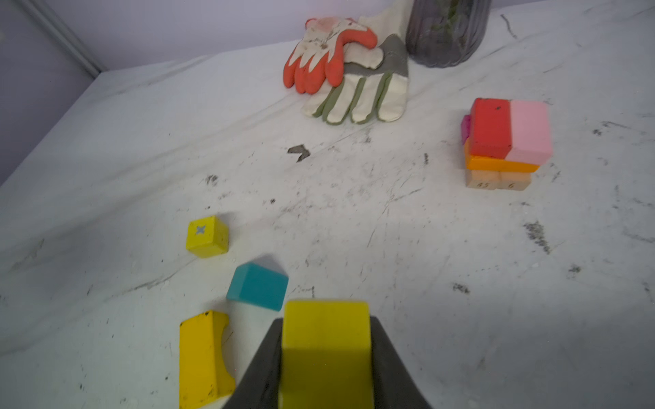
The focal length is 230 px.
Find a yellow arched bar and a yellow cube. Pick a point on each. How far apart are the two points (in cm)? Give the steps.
Yellow arched bar: at (203, 357), depth: about 17.7 cm
Yellow cube: at (206, 236), depth: about 22.8 cm
Difference in the image plane: about 8.3 cm
Depth difference = 22.8 - 17.7 = 5.1 cm
Distance = sqrt(difference in the image plane^2 + depth difference^2) = sqrt(8.3^2 + 5.1^2) = 9.7 cm
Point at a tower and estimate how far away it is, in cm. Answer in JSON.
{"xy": [506, 141], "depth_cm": 20.3}
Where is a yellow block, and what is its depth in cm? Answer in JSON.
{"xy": [326, 354], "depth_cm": 7.1}
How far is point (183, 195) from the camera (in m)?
0.302
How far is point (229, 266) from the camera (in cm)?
24.0
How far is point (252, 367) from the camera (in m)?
0.068
